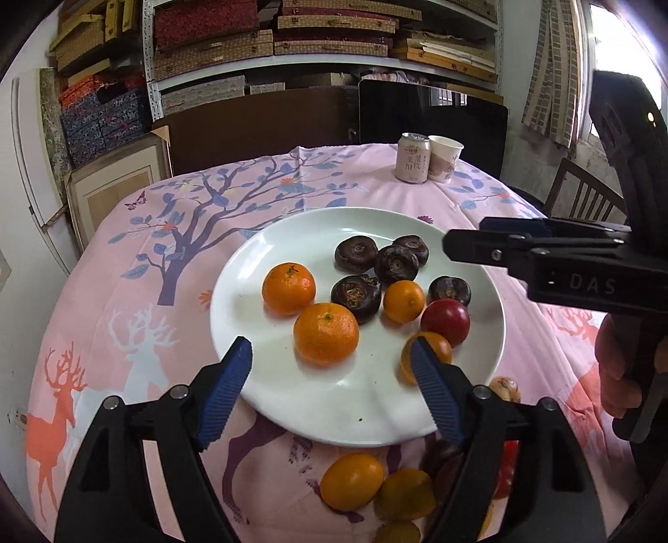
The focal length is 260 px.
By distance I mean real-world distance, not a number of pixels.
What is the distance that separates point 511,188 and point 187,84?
1.81m

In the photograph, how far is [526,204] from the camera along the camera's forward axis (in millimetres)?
391

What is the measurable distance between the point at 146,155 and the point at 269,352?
3.730ft

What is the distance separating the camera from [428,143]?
1.329 ft

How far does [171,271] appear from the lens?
0.27 meters

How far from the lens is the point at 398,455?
13.9 centimetres

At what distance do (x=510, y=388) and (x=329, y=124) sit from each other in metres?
1.19

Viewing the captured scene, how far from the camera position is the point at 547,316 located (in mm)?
214

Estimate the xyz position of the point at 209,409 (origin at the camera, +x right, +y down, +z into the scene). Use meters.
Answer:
(-0.040, 0.045, 0.070)

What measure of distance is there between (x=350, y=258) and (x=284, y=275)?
0.07m

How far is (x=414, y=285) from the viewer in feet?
0.67

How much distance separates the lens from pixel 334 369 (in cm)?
18.6

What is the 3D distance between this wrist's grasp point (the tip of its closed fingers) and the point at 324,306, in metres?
0.05

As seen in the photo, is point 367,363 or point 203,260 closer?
point 367,363

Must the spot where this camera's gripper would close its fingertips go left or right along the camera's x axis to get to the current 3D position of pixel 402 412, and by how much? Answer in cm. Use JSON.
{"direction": "right", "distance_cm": 5.0}

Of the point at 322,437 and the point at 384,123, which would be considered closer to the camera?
the point at 322,437

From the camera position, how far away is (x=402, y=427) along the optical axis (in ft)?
0.44

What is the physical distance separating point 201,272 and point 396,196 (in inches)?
12.50

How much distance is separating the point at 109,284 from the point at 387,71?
139.6cm

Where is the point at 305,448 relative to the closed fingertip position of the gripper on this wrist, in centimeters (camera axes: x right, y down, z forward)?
(-1.7, 8.5, 1.7)

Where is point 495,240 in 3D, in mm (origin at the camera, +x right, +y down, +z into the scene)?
(83, -18, 110)

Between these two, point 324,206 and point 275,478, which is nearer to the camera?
point 275,478

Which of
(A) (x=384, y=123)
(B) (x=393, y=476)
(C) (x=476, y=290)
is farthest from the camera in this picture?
(A) (x=384, y=123)

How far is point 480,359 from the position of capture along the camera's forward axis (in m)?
0.17

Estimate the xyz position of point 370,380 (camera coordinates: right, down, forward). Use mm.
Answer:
(30, 78, 179)

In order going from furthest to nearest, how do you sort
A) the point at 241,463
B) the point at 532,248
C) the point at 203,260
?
the point at 203,260, the point at 241,463, the point at 532,248

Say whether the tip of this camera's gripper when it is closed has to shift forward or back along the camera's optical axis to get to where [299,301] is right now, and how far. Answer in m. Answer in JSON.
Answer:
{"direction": "forward", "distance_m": 0.075}
